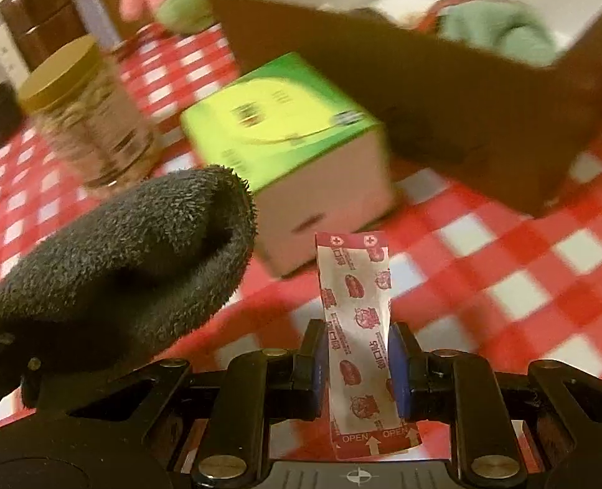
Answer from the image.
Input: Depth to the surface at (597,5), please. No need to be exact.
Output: In camera coordinates, the surface at (597,5) has a depth of 33 cm.
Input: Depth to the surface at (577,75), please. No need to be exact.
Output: In camera coordinates, the surface at (577,75) has a depth of 22 cm.
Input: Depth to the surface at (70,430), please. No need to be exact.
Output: In camera coordinates, the surface at (70,430) has a depth of 7 cm.
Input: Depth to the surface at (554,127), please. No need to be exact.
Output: In camera coordinates, the surface at (554,127) has a depth of 23 cm.
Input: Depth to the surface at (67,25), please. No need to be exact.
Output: In camera coordinates, the surface at (67,25) has a depth of 55 cm.
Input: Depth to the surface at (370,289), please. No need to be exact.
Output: In camera coordinates, the surface at (370,289) has a depth of 17 cm.
